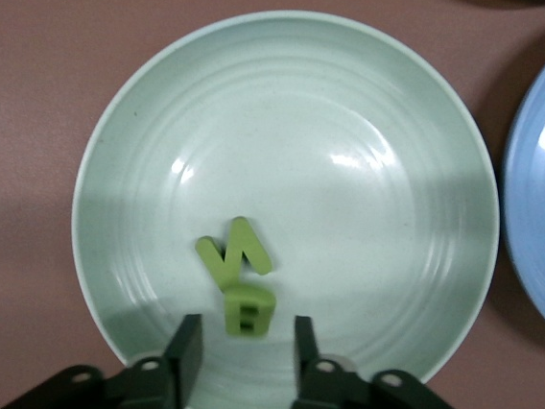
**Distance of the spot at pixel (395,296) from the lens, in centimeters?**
approx. 19.6 centimeters

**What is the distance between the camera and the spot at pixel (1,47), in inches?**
approx. 7.3 inches

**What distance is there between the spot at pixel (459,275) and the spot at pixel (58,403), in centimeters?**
approx. 17.4 centimeters

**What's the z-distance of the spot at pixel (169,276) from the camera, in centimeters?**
approx. 19.1 centimeters

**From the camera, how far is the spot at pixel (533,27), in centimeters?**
approx. 19.6 centimeters

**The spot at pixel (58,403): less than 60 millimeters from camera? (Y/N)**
N

